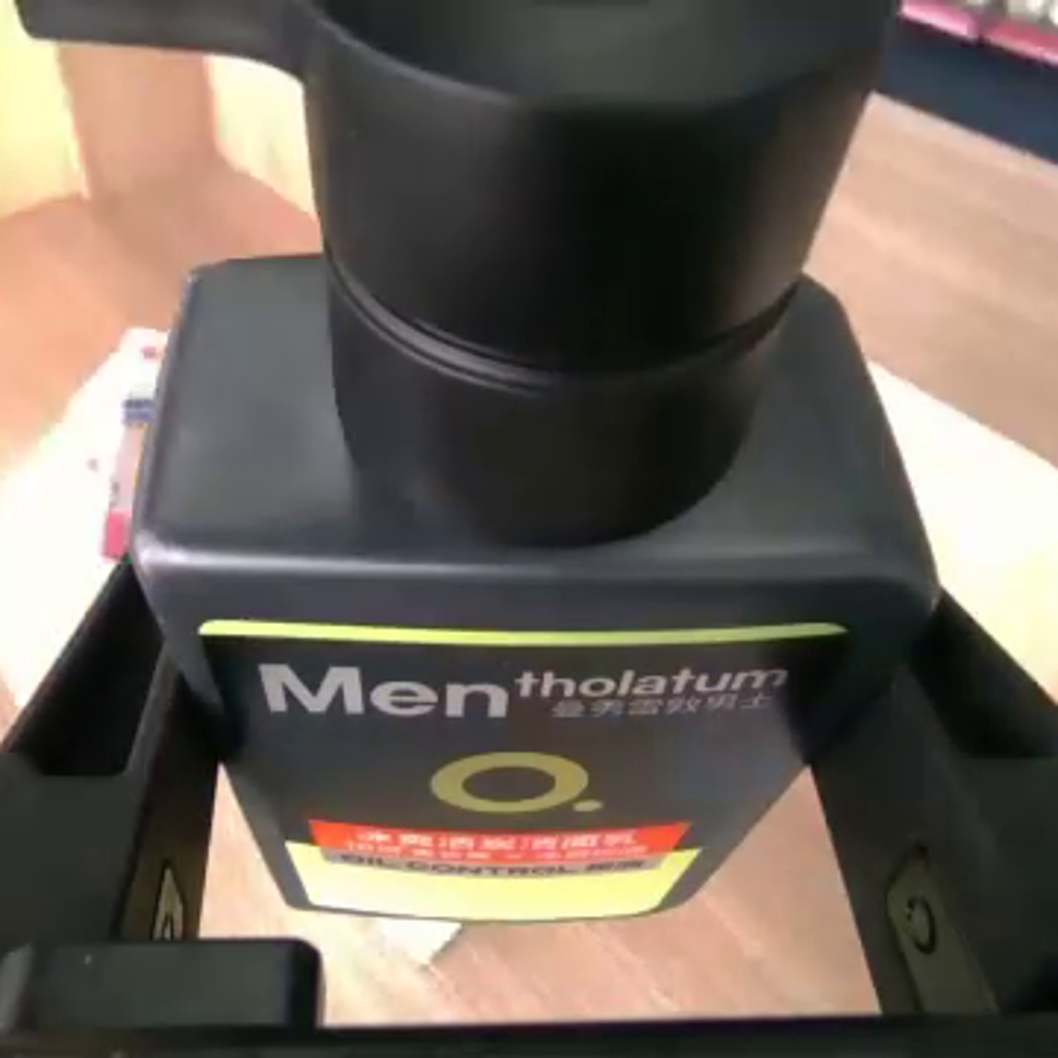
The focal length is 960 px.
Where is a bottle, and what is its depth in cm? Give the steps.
Pixel: (536, 553)
Opposite edges: (141, 474), (886, 421)
Span in pixels = √((886 - 141)² + (474 - 421)²) = 747 px
Physical span ≈ 6.5 cm
Distance from the camera = focal length · physical span / span in pixels = 960 · 6.5 / 747 = 8.4 cm
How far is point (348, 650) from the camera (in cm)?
8.4
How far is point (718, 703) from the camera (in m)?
0.091
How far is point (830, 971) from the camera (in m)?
0.467
